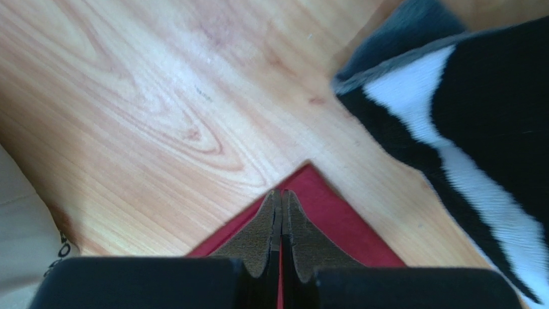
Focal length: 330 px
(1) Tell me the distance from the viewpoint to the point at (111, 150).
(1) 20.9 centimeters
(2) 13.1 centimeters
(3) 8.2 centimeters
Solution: (1) 20.9 centimeters
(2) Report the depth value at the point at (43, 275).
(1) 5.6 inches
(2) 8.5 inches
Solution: (2) 8.5 inches
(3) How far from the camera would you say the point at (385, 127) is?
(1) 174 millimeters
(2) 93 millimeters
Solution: (1) 174 millimeters
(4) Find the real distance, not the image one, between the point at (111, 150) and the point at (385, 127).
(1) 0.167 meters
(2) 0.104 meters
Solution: (1) 0.167 meters
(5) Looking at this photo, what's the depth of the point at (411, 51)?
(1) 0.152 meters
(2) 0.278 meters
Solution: (1) 0.152 meters
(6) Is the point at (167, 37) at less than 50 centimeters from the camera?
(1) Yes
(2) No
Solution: (1) Yes
